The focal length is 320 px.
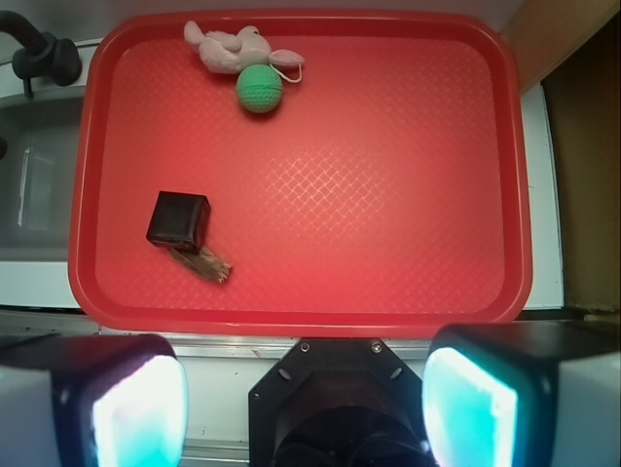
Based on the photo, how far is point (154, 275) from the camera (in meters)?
0.29

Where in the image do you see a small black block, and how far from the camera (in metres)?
[179, 219], 0.267 metres

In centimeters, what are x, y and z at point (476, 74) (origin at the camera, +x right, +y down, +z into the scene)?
(16.7, -16.0, 31.9)

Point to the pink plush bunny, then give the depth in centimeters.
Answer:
[234,47], 29.0 centimeters

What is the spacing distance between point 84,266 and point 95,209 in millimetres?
56

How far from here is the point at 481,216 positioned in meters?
0.30

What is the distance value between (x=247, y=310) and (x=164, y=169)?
157mm

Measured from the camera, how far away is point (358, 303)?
29.1cm

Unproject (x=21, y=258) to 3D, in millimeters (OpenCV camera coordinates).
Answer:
(-297, 26, 297)

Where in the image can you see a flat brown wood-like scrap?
[204, 261]

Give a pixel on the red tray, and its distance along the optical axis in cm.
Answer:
[505, 195], 30.2 cm

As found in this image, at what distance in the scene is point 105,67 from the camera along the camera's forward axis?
304mm

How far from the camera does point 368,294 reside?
0.29m

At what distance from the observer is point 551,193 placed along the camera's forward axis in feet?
1.03

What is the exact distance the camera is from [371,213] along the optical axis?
0.986 ft

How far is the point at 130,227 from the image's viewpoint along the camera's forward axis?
29.4 cm

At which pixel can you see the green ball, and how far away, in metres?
(260, 88), 0.290 metres

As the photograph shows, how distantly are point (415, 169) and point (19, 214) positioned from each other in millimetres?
405

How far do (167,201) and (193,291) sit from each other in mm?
84
